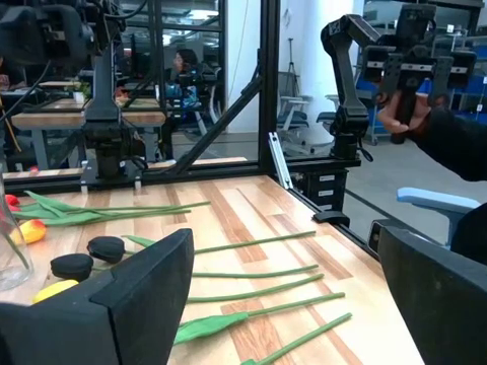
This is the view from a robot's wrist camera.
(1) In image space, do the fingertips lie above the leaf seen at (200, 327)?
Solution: yes
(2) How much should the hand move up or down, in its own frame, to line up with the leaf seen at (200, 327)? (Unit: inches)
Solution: down by 7.9
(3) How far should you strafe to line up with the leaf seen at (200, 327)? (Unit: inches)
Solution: left by 2.9
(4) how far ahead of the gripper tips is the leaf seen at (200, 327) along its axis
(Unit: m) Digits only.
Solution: 0.175
